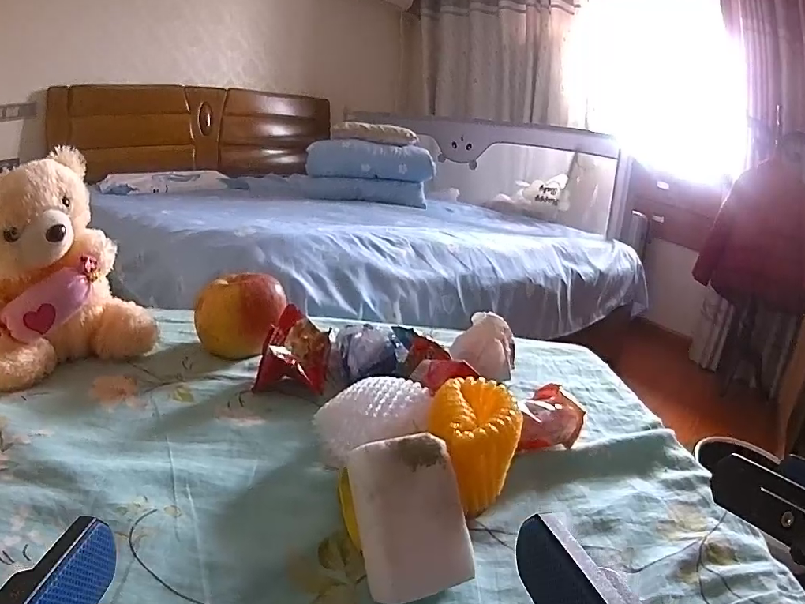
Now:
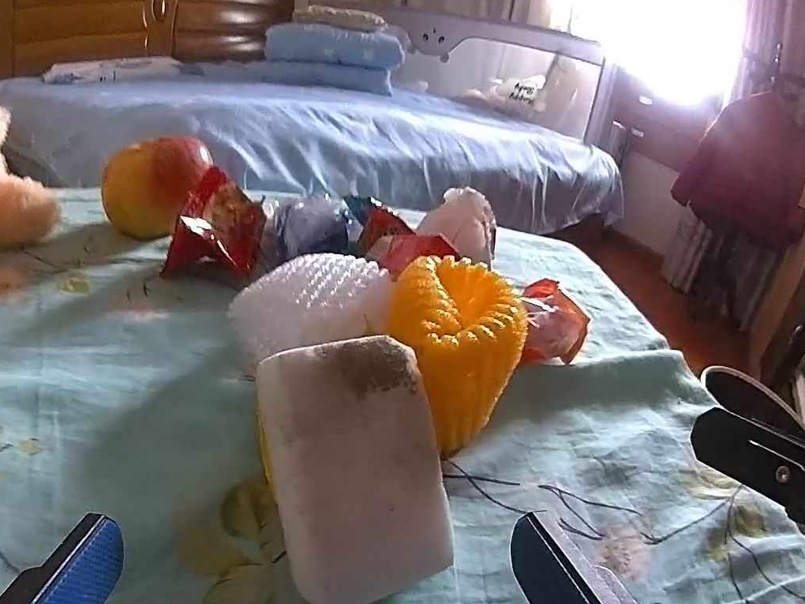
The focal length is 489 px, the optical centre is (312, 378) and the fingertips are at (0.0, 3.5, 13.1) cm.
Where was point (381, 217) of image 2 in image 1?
[422, 344]
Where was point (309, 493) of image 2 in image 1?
[383, 530]
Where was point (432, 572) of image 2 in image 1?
[460, 580]
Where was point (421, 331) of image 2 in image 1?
[450, 429]
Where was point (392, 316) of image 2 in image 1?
[431, 420]
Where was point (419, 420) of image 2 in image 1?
[449, 485]
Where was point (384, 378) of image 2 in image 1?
[427, 458]
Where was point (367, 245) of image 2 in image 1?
[412, 367]
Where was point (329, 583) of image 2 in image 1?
[395, 587]
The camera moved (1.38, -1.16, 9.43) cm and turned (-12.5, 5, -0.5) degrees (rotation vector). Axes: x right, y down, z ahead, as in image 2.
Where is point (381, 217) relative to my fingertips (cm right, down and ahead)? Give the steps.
Match in image 1: (422, 344)
Lens distortion: too large to triangulate
Estimated depth ≈ 31.6 cm
Right of the camera ≈ 4.7 cm
Down from the camera ≈ -10.9 cm
Offset = (right, down, depth) − fingertips = (4.7, -10.9, 31.6) − (0.0, 3.5, 13.1) = (4.7, -14.4, 18.5) cm
If I closed now, would that point be between the fingertips? no
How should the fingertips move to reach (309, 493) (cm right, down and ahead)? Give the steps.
Match in image 1: (383, 530)
Lens distortion: too large to triangulate
Estimated depth ≈ 13.3 cm
Right of the camera = (x − centre x) × depth / focal length = (309 − 312) × 13.3 / 489 = -0.1 cm
Down from the camera = (y − centre y) × depth / focal length = (493 − 378) × 13.3 / 489 = 3.1 cm
Offset = (right, down, depth) − fingertips = (-0.1, 3.1, 13.3) − (0.0, 3.5, 13.1) = (-0.1, -0.4, 0.2) cm
If I closed now, would that point be between the fingertips? yes
